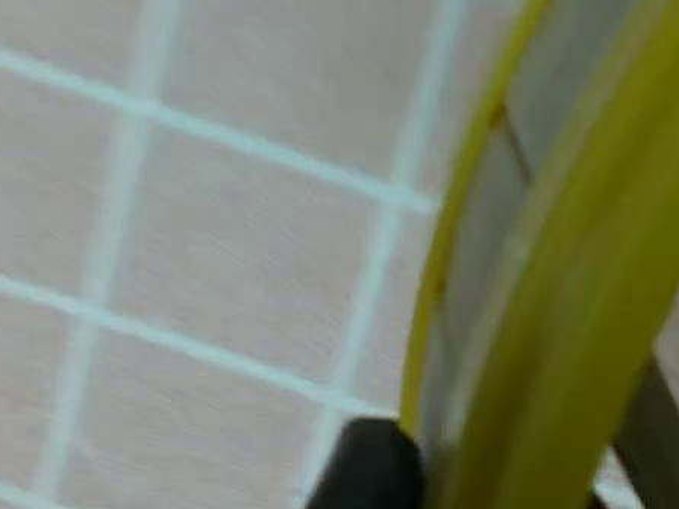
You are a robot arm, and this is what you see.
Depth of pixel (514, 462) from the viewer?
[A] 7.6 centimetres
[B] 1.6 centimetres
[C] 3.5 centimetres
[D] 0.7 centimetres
[A] 7.6 centimetres
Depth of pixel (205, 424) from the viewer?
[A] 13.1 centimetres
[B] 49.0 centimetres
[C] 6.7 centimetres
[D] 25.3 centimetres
[D] 25.3 centimetres
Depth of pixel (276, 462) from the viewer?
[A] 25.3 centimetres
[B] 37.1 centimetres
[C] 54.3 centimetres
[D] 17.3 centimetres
[A] 25.3 centimetres
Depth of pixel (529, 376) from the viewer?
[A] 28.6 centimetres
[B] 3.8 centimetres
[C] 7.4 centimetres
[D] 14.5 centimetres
[C] 7.4 centimetres
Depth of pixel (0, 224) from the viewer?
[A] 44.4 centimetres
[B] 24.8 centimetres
[B] 24.8 centimetres
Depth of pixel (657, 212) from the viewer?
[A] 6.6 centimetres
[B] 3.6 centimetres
[A] 6.6 centimetres
